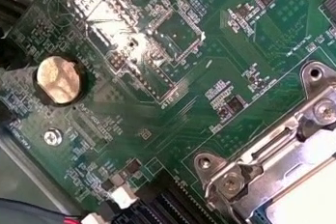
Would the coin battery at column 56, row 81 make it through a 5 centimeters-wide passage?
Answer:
Yes
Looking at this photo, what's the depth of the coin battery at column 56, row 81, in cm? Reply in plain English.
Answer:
The range from the camera to the coin battery at column 56, row 81 is 16.0 centimeters.
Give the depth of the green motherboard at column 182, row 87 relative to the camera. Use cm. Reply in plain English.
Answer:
The distance between the camera and the green motherboard at column 182, row 87 comes out to 15.5 centimeters.
